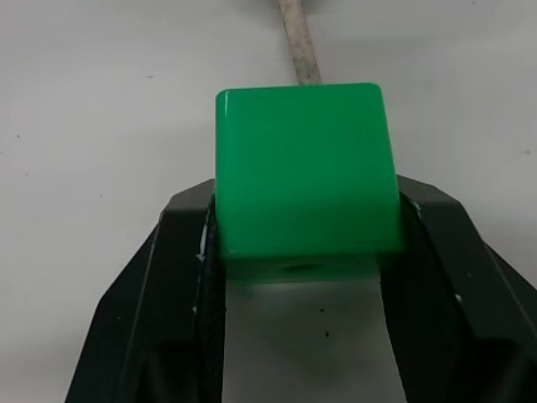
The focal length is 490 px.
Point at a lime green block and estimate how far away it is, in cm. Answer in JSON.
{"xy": [307, 184], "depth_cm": 7.4}
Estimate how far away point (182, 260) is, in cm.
6.6
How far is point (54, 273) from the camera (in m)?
0.099
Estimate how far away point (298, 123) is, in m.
0.077
